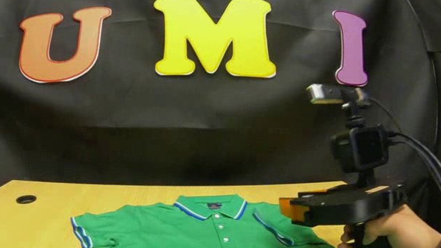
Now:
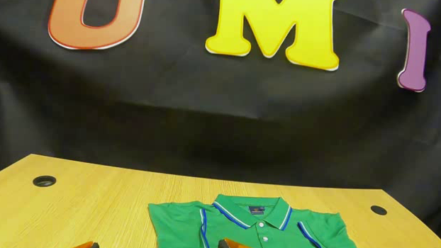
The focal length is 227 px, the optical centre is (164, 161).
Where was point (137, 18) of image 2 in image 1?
[96, 51]
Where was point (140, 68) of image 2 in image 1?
[105, 89]
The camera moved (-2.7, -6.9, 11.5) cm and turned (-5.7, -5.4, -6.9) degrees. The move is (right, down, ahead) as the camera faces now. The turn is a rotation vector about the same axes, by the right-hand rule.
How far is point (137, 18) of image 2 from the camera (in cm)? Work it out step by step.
Same point in image 1: (96, 51)
Lens distortion: too large to triangulate
Depth ≈ 42.6 cm
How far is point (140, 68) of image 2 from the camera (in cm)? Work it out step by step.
Same point in image 1: (105, 89)
Lens distortion: too large to triangulate
Depth ≈ 47.4 cm
